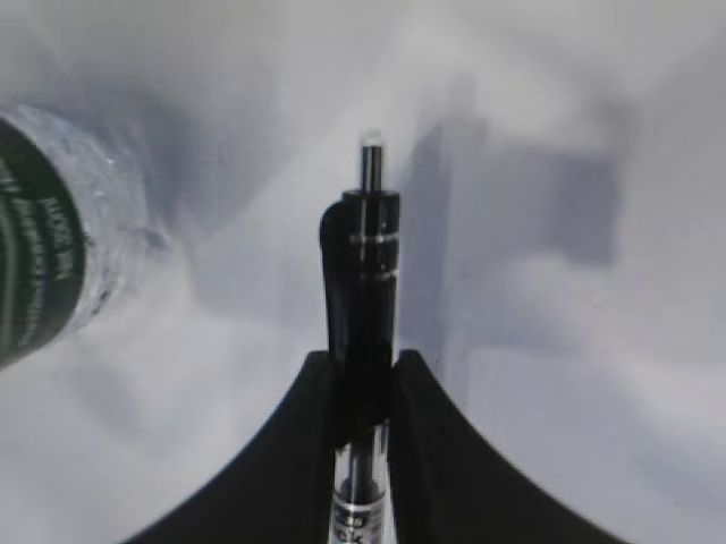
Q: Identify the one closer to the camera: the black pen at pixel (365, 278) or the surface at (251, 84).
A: The black pen at pixel (365, 278).
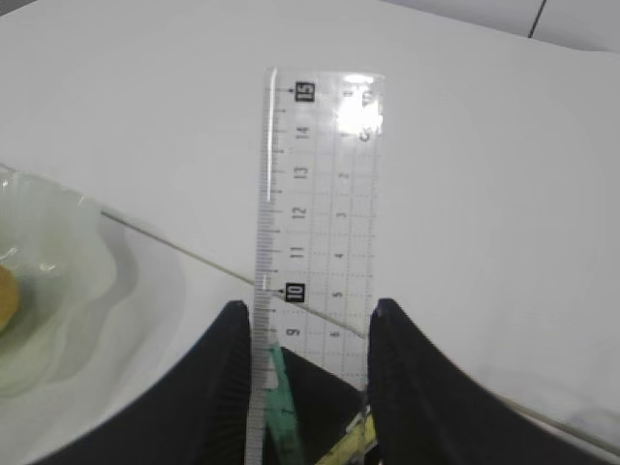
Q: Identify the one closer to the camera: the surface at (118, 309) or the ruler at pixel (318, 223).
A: The ruler at pixel (318, 223).
